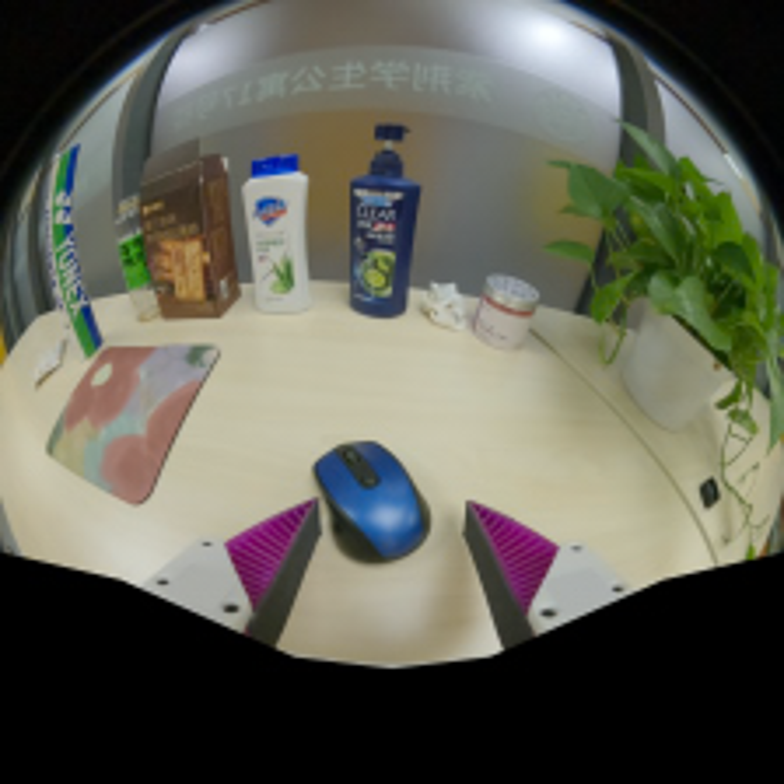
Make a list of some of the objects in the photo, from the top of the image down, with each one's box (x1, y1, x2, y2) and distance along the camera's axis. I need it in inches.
blue shampoo bottle: [350, 122, 420, 318], 10.7 in
brown box: [140, 140, 242, 318], 9.0 in
white body wash bottle: [242, 154, 312, 312], 10.4 in
glass jar: [472, 273, 539, 350], 12.5 in
crumpled white tissue: [420, 284, 466, 329], 14.4 in
blue computer mouse: [315, 441, 430, 564], 6.5 in

